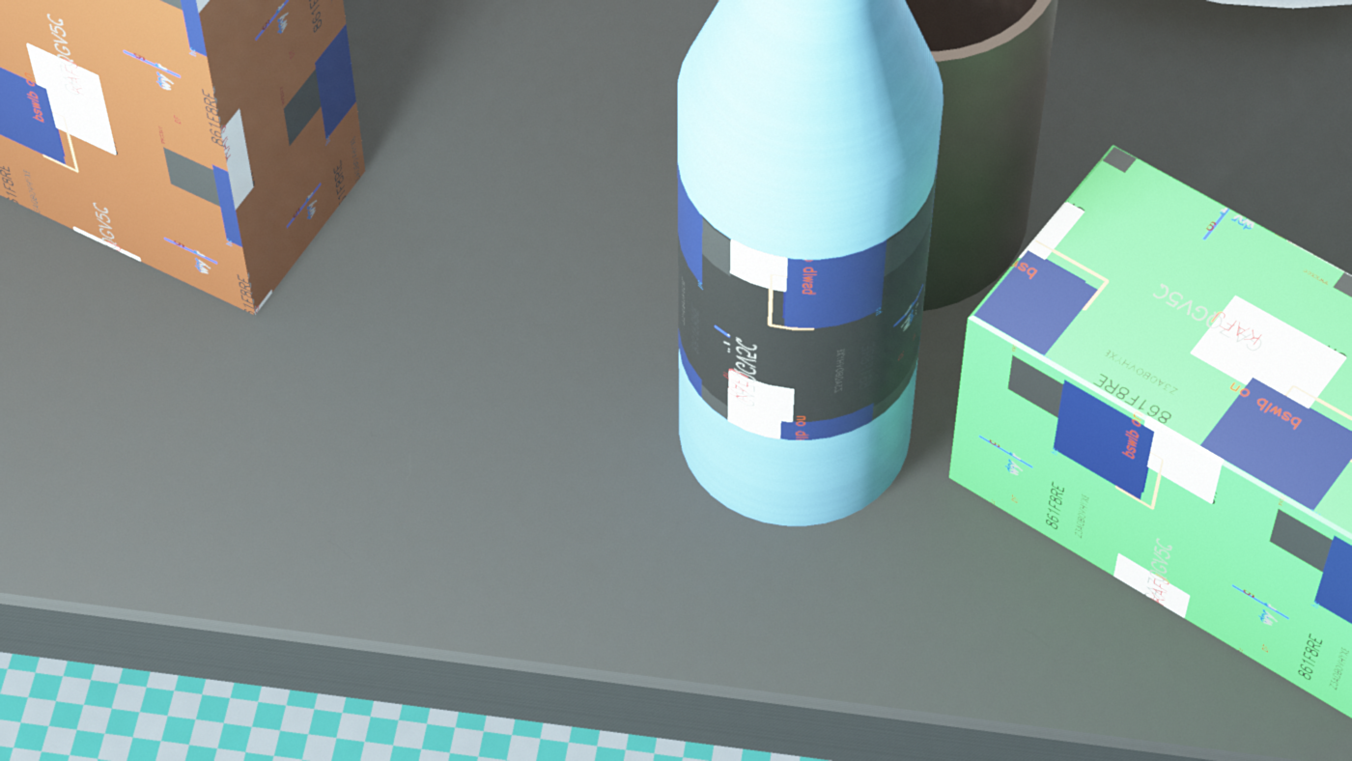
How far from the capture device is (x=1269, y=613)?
813mm

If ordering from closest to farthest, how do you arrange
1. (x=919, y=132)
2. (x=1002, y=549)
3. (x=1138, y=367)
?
(x=919, y=132) < (x=1138, y=367) < (x=1002, y=549)

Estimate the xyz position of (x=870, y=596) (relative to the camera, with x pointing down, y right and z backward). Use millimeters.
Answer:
(54, 49, -844)

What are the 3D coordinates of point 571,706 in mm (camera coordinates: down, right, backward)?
(82, -26, -846)

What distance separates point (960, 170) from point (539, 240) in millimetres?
126

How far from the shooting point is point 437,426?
0.873 m

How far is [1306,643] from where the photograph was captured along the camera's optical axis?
0.812m

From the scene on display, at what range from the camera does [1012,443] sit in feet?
2.729

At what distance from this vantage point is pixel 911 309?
80.1 cm

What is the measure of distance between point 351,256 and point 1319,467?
273 millimetres

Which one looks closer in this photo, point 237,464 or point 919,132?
point 919,132

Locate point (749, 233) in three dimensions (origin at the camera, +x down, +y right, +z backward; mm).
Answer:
(-33, 17, -758)

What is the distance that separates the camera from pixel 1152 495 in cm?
80.8

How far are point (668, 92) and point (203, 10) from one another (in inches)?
7.11

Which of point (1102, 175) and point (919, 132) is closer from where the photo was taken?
point (919, 132)

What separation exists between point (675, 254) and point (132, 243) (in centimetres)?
14.5

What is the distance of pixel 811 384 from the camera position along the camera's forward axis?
2.632ft

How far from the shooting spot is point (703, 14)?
3.120 feet

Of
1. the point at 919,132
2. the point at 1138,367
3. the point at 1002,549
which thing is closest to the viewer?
the point at 919,132

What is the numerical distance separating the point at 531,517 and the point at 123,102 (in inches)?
5.77

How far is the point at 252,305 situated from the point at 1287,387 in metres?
0.275

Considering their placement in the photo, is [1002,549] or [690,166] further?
[1002,549]

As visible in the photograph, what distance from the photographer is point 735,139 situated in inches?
29.11
